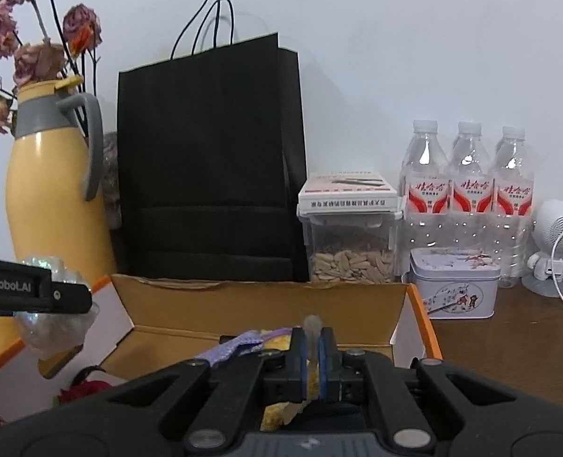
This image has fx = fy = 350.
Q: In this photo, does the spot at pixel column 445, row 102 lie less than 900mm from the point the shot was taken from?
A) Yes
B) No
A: A)
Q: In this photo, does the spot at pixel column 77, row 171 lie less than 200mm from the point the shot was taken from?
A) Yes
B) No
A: B)
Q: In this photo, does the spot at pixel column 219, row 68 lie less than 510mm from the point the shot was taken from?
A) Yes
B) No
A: A)
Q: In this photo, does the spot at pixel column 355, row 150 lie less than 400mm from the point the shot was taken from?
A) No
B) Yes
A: A)
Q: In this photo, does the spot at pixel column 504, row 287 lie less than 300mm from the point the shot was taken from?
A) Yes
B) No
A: B)
